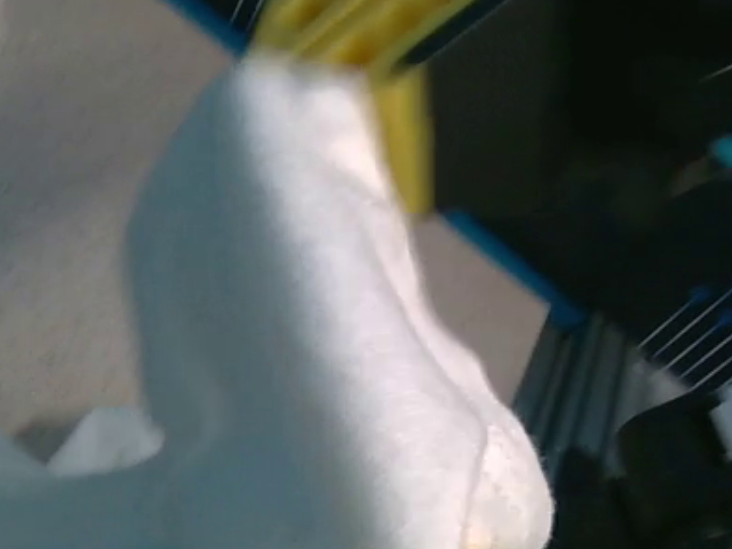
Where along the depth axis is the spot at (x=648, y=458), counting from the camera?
41.0 cm.

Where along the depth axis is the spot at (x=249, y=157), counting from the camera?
9.0 cm.

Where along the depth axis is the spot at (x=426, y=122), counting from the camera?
14.3 cm.

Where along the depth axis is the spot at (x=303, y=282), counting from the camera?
8.1 cm.

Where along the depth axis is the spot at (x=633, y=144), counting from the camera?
16.2 cm.

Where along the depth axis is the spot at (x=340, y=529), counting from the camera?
6.7 cm.

